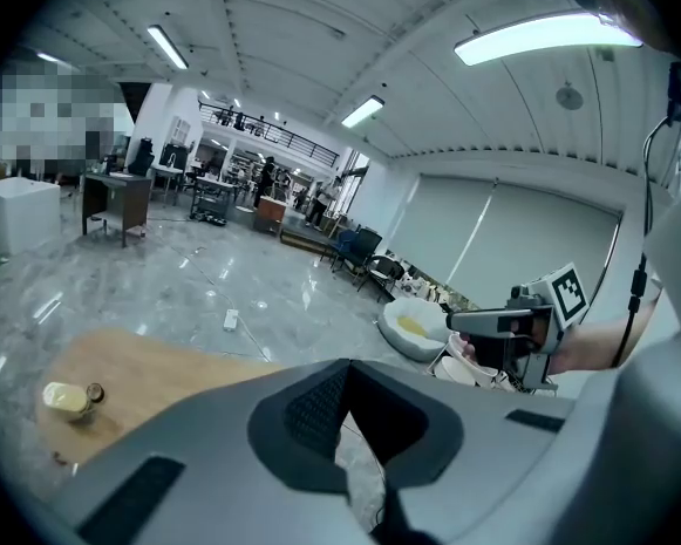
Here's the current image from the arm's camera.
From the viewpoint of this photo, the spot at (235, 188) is three hundred seventy-three centimetres away.
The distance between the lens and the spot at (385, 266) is two hundred ninety-four centimetres.
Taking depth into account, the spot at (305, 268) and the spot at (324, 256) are one hundred three centimetres apart.
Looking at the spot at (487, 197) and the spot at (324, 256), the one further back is the spot at (324, 256).
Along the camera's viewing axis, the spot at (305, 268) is two hundred eighty centimetres out.
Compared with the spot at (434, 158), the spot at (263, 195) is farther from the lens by one hundred twenty-three centimetres.
